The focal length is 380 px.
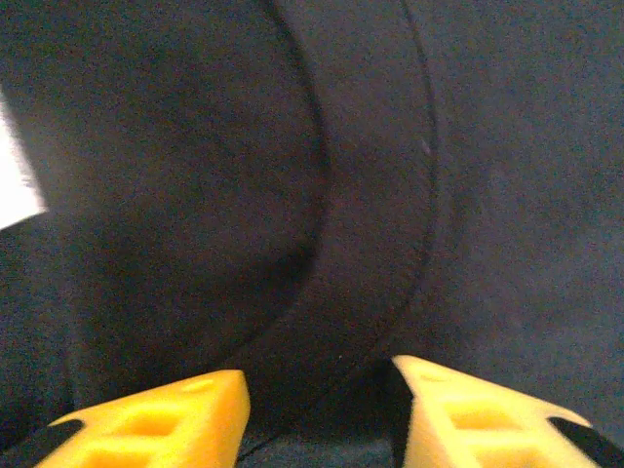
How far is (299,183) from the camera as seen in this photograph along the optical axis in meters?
0.084

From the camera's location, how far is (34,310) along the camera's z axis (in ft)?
0.291

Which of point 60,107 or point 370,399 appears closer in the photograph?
point 60,107

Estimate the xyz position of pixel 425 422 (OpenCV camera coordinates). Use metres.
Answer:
(0.019, 0.031, 0.063)

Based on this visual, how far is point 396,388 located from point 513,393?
0.022m

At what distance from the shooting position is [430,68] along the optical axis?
0.082 metres

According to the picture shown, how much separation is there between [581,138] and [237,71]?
0.255 feet

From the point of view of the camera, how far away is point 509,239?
0.089 metres

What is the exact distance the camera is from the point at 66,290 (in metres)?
0.085

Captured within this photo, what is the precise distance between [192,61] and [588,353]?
0.381 feet

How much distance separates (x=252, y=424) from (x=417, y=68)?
0.313 ft

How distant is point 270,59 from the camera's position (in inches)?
3.15

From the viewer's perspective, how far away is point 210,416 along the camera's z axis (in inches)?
2.66

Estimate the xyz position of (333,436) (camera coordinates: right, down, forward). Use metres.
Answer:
(0.007, 0.055, 0.104)

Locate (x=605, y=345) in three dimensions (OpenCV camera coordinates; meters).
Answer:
(0.075, 0.028, 0.095)

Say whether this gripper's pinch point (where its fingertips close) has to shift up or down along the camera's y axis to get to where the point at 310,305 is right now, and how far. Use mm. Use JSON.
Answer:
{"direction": "up", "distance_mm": 18}

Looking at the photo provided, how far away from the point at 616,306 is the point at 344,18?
0.307 feet

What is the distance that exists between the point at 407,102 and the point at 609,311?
72 mm

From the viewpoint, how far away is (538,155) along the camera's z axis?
0.281 feet

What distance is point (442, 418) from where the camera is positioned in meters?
0.063

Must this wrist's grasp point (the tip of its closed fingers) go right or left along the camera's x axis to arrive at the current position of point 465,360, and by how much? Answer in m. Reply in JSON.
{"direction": "right", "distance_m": 0.038}

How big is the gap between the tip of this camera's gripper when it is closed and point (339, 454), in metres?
0.029

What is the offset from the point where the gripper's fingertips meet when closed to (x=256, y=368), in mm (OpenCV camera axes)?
(-14, -1, 3)
